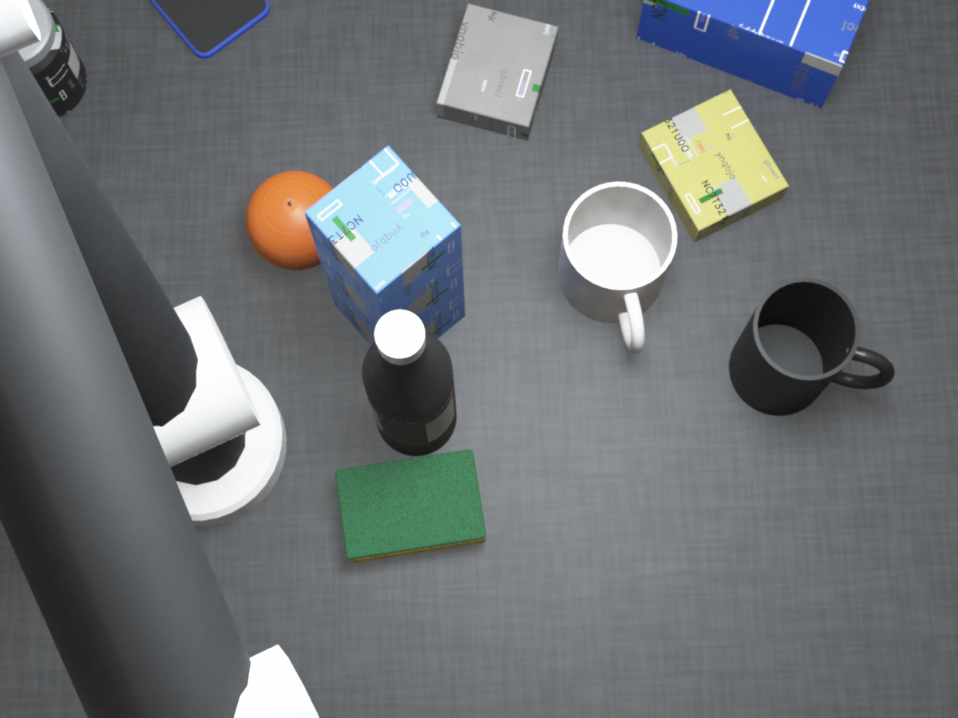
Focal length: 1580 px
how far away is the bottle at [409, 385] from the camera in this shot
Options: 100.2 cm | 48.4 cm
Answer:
100.2 cm
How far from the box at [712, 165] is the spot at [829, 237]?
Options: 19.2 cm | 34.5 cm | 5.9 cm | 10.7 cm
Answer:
10.7 cm
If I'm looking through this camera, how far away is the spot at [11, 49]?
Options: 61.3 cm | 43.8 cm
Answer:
61.3 cm
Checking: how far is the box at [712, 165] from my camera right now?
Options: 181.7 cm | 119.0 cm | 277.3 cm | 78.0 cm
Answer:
119.0 cm
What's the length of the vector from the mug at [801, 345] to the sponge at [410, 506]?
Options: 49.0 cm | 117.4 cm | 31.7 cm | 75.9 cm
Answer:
31.7 cm
